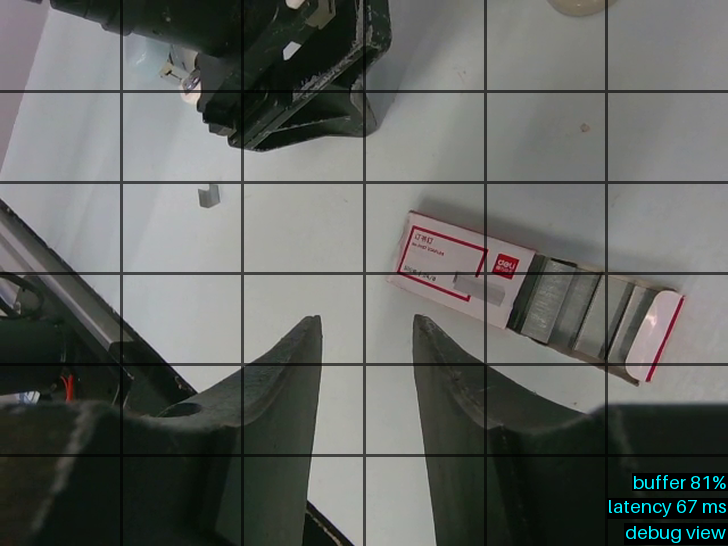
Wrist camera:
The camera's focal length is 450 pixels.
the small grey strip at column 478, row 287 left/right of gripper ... right
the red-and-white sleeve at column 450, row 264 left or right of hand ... right
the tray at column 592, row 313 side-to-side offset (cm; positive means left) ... -9.5
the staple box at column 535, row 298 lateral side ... right
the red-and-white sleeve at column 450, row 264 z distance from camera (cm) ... 21.4
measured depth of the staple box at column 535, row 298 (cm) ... 19.5
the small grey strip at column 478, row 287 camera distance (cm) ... 20.6
